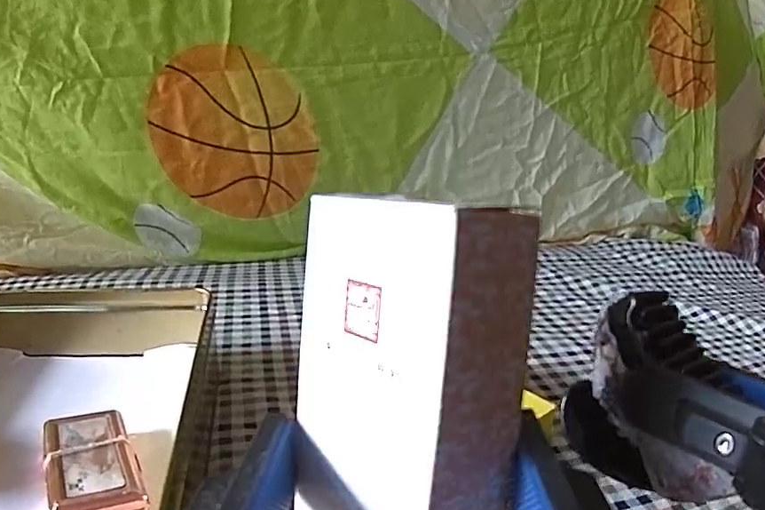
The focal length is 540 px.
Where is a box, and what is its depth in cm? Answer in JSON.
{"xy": [415, 319], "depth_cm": 8.8}
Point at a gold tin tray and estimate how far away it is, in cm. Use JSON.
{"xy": [95, 319], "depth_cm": 30.8}
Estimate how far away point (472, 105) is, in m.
0.519
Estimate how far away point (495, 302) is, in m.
0.089
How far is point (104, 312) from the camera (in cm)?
30.8
